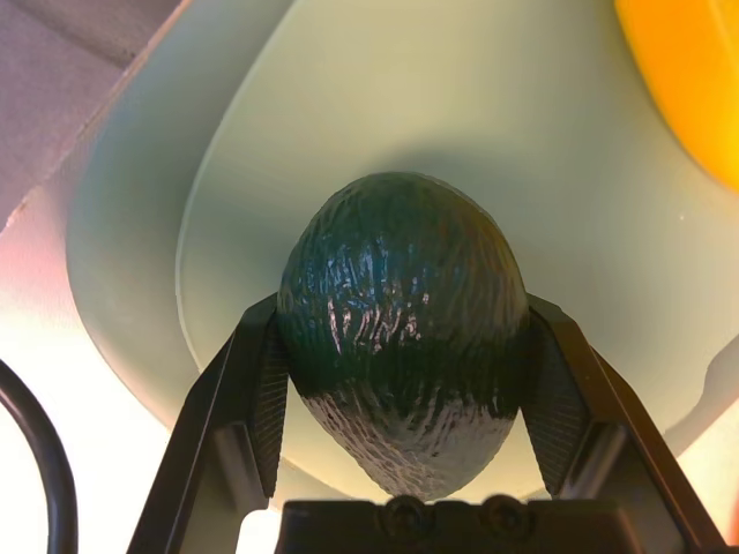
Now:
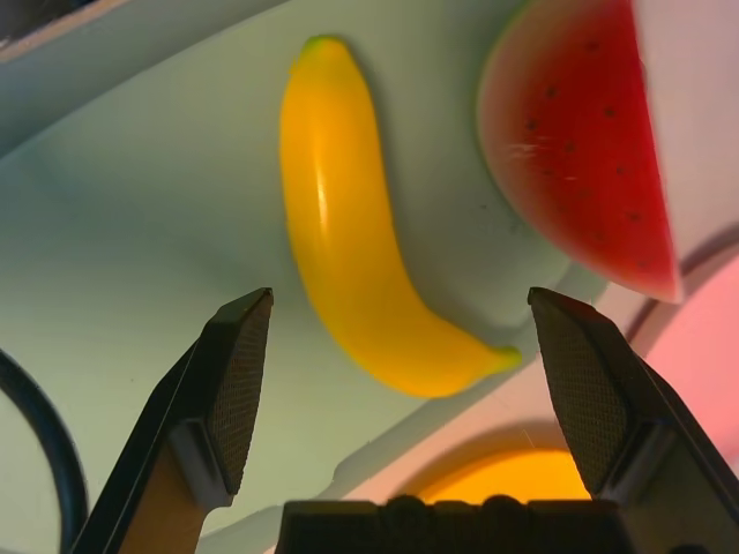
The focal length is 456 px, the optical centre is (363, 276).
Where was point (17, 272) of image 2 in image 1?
[325, 180]
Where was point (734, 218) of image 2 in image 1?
out of view
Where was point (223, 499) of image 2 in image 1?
on the gripper
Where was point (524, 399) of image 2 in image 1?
out of view
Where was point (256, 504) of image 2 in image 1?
hidden
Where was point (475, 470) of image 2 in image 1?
out of view
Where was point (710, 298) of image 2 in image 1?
out of view
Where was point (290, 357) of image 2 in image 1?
[642, 226]
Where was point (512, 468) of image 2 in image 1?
out of view
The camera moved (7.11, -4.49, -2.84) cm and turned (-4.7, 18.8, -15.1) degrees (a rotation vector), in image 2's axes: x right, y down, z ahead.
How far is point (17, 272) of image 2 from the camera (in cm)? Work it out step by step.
Same point in image 1: (325, 180)
Lens distortion: small
With the camera's turn undone = (325, 180) rotated by (4.7, -18.8, 15.1) degrees = (199, 103)
Disparity in x = 199 - 17 = 182 px
Pixels from centre = 199 - 363 = -164 px
Depth = (focal length * move right - pixels from centre * move ahead) / disparity = (456 * 7.11 - (-164) * (-2.84)) / 182 = (3242.16 - 465.76) / 182 = 2776.4 / 182 = 15.3 cm
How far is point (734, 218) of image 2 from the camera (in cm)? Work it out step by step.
Same point in image 1: out of view, so can't triangulate
Depth by eye: about 24.6 cm
